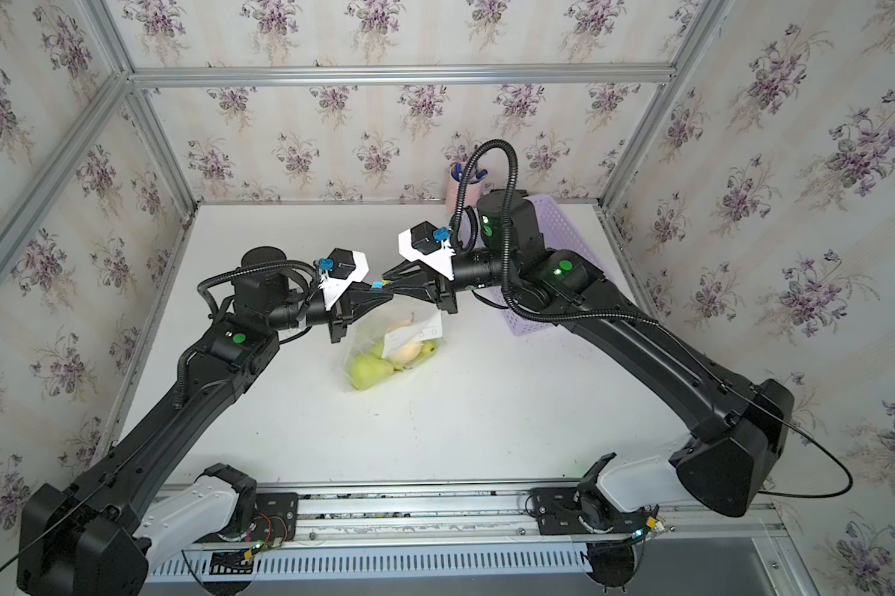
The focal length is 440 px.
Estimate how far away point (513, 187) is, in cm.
49.5
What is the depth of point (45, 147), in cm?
76.1
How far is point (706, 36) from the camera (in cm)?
89.0
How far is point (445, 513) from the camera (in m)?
0.765
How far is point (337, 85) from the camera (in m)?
1.016
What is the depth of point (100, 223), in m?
0.894
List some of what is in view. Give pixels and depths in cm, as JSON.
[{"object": "aluminium base rail", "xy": [280, 519], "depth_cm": 73.2}]
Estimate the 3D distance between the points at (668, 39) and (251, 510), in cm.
119.6
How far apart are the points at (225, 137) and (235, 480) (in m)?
0.786
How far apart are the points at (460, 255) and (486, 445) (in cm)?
45.1
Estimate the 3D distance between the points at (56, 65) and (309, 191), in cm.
61.2
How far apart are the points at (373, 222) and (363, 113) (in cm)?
31.2
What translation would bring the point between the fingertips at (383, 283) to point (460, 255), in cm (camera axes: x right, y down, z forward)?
10.2, -4.3, -6.4
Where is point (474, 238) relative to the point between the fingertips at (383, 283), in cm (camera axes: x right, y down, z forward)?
12.5, -6.5, -4.2
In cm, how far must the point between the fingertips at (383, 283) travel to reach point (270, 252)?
16.8
